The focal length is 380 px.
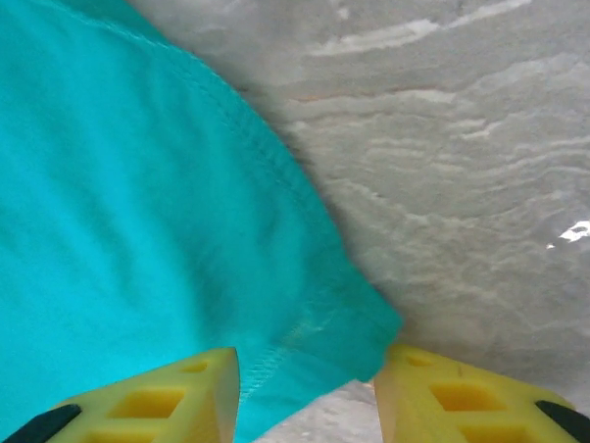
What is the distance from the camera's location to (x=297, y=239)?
0.297 feet

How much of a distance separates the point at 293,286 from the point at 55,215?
0.076 m

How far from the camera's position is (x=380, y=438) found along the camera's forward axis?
0.108 metres

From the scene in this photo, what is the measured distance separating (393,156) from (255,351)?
0.210 ft

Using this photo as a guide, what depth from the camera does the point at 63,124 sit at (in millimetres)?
105

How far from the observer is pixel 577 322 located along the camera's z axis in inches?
3.20

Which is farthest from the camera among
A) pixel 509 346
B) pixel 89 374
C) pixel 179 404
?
pixel 89 374

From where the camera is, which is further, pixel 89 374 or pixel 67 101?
pixel 89 374

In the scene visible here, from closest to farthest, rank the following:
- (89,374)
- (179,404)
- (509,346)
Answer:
1. (179,404)
2. (509,346)
3. (89,374)

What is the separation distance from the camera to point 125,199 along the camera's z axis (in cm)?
10.3

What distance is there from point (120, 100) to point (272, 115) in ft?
0.131

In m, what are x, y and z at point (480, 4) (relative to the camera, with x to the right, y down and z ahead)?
(0.034, -0.040, 0.069)

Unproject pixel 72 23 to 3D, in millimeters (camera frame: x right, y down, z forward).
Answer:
(-54, -48, 92)

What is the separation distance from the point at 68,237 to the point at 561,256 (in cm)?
13.0

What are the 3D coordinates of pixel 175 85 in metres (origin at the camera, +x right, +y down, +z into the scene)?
(-0.028, -0.032, 0.089)

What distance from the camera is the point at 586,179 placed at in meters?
0.072

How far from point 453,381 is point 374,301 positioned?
26mm

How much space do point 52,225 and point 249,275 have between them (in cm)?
6.6

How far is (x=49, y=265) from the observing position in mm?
123

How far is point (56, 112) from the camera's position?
0.343 ft

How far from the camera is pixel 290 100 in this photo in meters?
0.085
